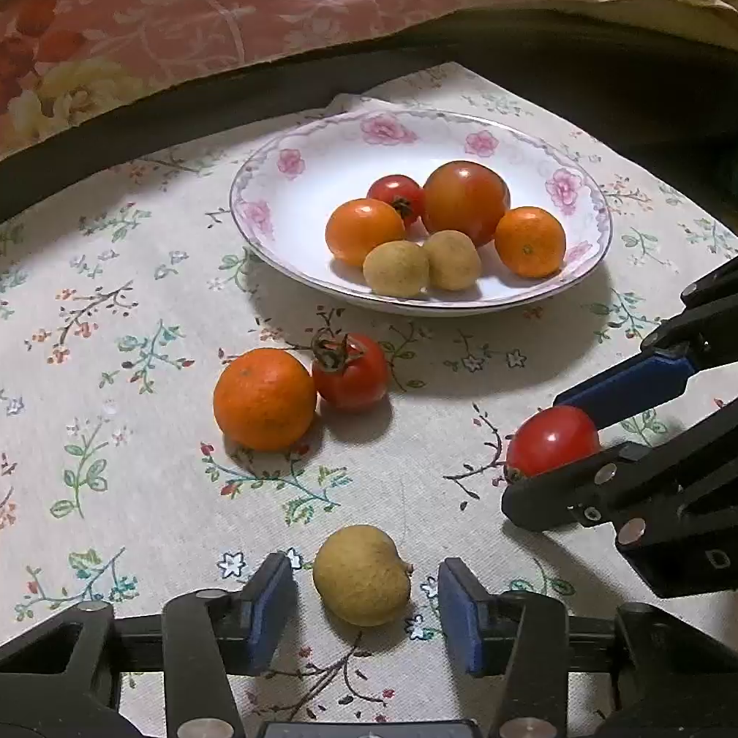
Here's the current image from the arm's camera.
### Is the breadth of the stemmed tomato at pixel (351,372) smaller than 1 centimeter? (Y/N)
N

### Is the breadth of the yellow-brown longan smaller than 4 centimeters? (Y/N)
Y

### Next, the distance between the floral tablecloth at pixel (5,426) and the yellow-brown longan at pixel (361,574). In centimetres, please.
~16.8 centimeters

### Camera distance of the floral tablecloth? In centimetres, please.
~19.5 centimeters

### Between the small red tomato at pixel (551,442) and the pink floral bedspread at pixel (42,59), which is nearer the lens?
The small red tomato

